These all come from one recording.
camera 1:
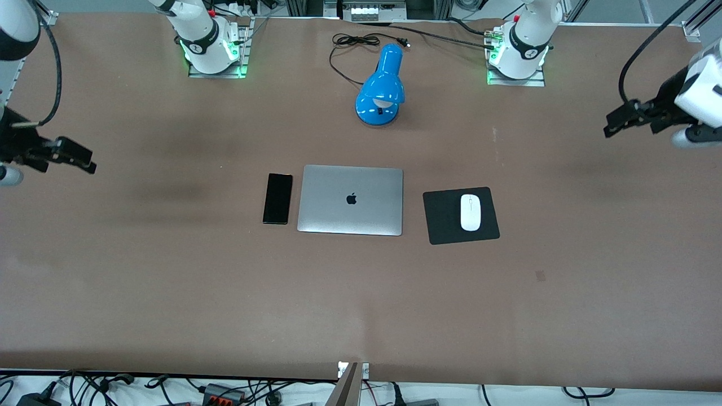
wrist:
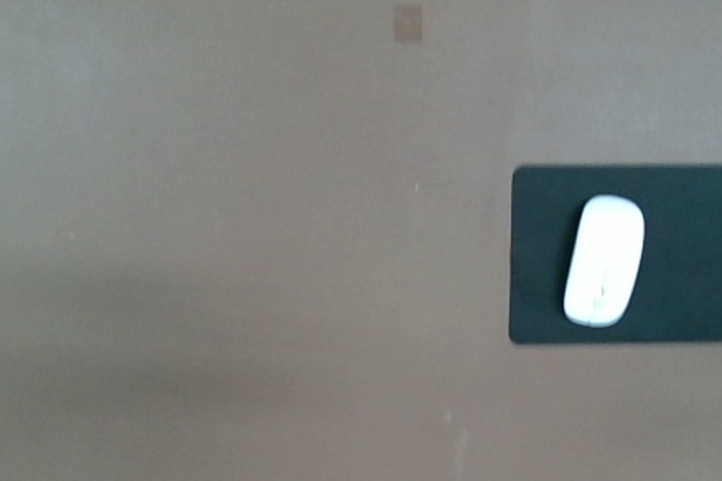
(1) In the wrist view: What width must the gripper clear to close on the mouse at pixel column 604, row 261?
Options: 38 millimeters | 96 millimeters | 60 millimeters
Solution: 60 millimeters
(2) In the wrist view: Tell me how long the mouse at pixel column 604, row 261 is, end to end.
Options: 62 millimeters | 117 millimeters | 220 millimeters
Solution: 117 millimeters
